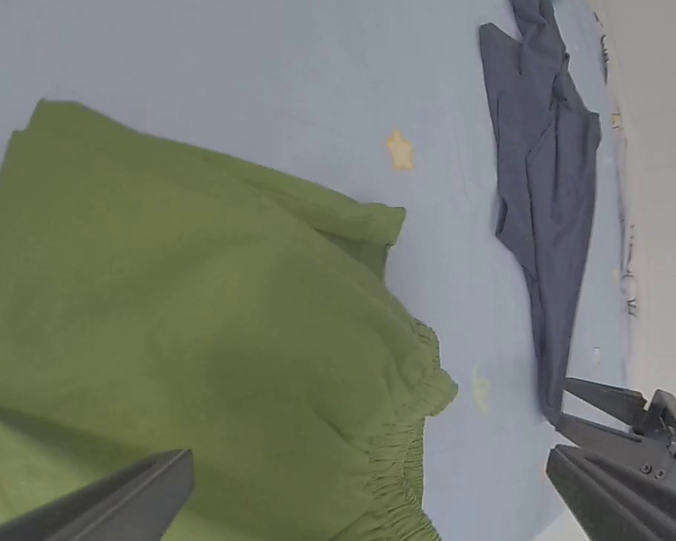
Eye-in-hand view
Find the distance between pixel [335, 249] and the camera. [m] About 0.215 meters from the camera.
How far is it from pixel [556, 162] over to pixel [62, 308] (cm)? That's roughly 57.6 centimeters.
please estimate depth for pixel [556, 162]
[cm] Roughly 48.8 centimeters from the viewpoint.
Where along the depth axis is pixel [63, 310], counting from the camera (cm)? Approximately 15.0 centimeters.
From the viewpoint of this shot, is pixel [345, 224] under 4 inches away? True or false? False
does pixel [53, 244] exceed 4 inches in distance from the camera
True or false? True
